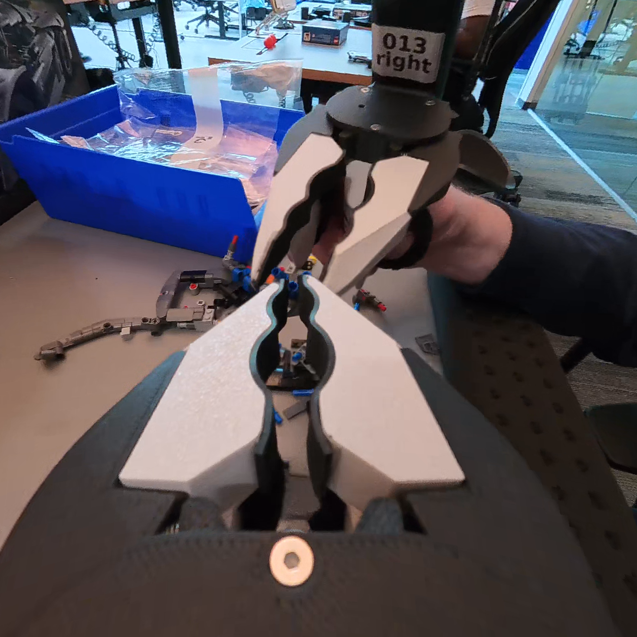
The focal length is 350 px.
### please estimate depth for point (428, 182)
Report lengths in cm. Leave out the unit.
17.7

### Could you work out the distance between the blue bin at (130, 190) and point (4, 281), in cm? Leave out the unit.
15.5

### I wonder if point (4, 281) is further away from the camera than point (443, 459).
yes

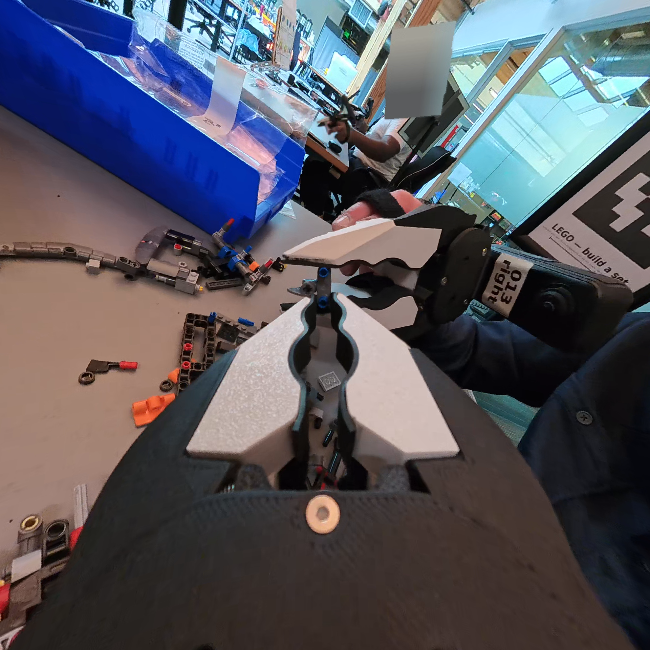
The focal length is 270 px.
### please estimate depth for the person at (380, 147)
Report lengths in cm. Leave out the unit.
158.4

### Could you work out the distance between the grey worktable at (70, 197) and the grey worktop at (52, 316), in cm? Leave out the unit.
14.6

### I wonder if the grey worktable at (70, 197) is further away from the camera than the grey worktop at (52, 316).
yes

